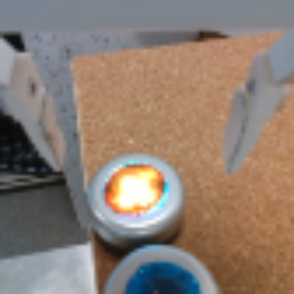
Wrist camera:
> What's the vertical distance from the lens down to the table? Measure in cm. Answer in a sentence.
The lens's height over the table is 25.0 centimeters.
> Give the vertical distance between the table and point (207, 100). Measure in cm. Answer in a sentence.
Relative to the table, the height of point (207, 100) is 0.0 centimeters.
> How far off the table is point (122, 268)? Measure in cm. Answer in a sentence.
Measured up from the table, point (122, 268) is at 4.1 centimeters.
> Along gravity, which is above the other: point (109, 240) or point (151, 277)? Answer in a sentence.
The one that's higher is point (151, 277).
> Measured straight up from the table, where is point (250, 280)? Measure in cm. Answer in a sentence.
Relative to the table, the height of point (250, 280) is 0.0 centimeters.
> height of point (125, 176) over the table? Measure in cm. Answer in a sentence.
Relative to the table, the height of point (125, 176) is 4.2 centimeters.
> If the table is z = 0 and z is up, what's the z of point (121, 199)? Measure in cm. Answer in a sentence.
Relative to the table, the height of point (121, 199) is 4.2 centimeters.
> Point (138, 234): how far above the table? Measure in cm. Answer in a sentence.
Point (138, 234) is 3.4 centimeters above the table.
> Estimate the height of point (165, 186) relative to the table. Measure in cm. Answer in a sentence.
Measured up from the table, point (165, 186) is at 3.9 centimeters.
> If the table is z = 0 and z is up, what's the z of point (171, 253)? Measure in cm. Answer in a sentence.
Measured up from the table, point (171, 253) is at 3.9 centimeters.
